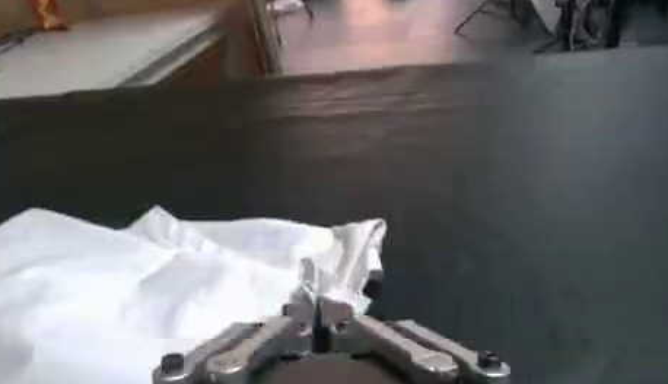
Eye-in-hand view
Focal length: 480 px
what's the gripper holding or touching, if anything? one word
Fabric
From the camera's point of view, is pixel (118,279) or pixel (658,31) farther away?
pixel (658,31)
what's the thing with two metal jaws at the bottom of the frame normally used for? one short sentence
It's used for grasping and holding objects.
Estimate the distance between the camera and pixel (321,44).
3597 mm
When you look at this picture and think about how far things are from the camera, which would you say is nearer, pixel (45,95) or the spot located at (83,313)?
the spot located at (83,313)
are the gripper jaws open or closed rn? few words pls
Closed, or nearly so
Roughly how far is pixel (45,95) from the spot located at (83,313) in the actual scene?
597 mm
